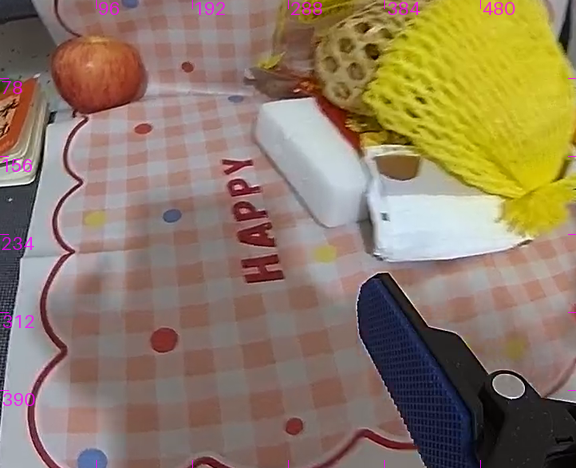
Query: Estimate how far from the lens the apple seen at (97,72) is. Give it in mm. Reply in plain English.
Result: The distance from the camera to the apple seen at (97,72) is 369 mm.
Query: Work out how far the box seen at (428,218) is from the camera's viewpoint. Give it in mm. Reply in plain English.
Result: The camera sees the box seen at (428,218) at a depth of 280 mm.
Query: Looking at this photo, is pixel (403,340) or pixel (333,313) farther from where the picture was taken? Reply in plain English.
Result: Between pixel (403,340) and pixel (333,313), the object deeper in the scene is pixel (333,313).
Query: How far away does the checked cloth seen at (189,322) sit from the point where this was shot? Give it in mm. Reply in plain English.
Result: The distance from the camera to the checked cloth seen at (189,322) is 266 mm.
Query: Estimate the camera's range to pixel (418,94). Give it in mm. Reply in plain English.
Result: As far as I can tell, pixel (418,94) is 279 mm from the camera.
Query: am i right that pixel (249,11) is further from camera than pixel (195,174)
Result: yes
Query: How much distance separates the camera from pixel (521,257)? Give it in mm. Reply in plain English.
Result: In camera coordinates, pixel (521,257) has a depth of 310 mm.
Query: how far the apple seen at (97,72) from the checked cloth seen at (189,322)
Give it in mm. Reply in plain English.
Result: Measured in 3D, the distance from the apple seen at (97,72) to the checked cloth seen at (189,322) is 233 mm.
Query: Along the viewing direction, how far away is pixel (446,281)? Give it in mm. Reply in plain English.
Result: Seen from the camera, pixel (446,281) lies at a depth of 288 mm.
